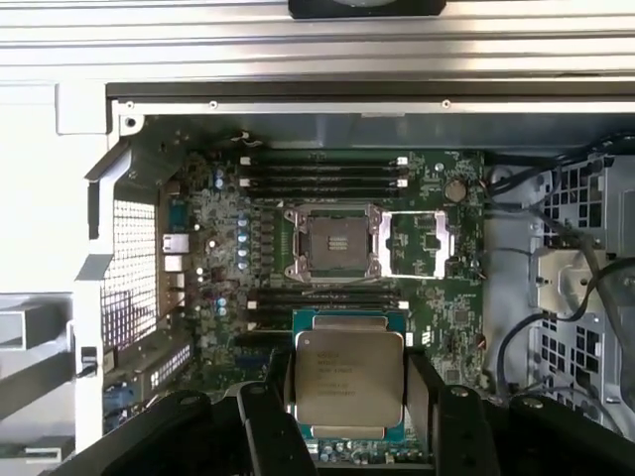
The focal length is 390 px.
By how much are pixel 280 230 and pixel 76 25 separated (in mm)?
220

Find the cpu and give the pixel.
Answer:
(349, 377)

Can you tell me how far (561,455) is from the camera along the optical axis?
94mm

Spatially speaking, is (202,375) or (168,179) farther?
(202,375)

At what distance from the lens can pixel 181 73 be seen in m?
0.229

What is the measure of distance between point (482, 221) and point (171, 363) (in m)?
0.315

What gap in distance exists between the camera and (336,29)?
22.7 cm

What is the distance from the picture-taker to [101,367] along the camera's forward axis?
23.8 cm

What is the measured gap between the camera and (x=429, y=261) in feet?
1.258

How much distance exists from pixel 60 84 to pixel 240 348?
0.264 m

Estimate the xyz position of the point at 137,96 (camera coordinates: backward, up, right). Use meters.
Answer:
(-0.231, 0.087, -0.107)

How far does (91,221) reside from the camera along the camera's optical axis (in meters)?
0.249

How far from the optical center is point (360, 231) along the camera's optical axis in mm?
379

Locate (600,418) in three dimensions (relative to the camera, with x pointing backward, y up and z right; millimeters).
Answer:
(-308, -140, 224)

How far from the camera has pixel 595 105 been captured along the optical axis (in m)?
0.231

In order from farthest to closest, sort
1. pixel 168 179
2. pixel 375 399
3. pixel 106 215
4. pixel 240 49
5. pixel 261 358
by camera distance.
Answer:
pixel 261 358, pixel 168 179, pixel 106 215, pixel 240 49, pixel 375 399

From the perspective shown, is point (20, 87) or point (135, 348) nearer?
point (20, 87)

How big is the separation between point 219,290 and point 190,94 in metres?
0.204
